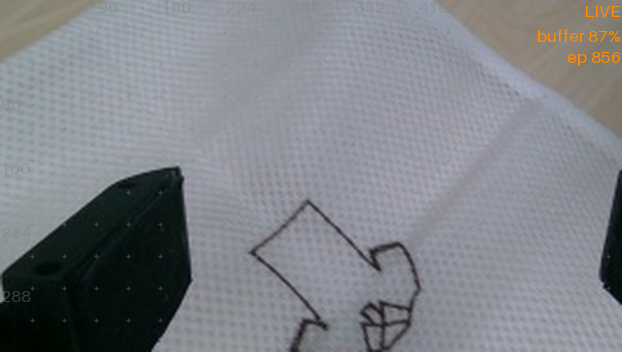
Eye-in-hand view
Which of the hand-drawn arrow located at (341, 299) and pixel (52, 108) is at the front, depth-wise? The hand-drawn arrow located at (341, 299).
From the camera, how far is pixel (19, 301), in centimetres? 6.9 cm.
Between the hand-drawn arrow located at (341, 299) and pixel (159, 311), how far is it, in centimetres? 11.8 cm.
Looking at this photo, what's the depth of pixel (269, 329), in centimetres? 19.2 cm.
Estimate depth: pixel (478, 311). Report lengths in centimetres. 19.6 cm.
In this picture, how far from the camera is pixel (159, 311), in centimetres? 9.0 cm.
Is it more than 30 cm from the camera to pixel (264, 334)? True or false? False.
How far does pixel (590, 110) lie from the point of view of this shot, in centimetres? 25.3 cm.
